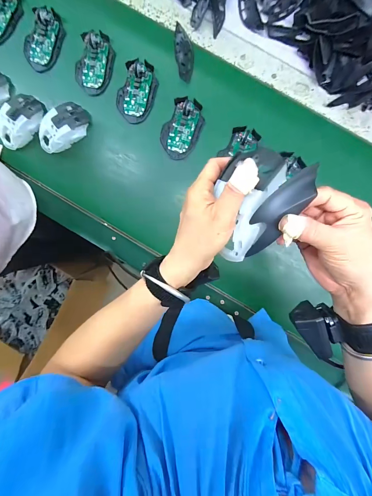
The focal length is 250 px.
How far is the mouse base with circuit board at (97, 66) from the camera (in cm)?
50.7
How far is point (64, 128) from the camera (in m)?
0.500
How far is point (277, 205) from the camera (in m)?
0.229
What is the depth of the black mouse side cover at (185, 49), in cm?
49.8
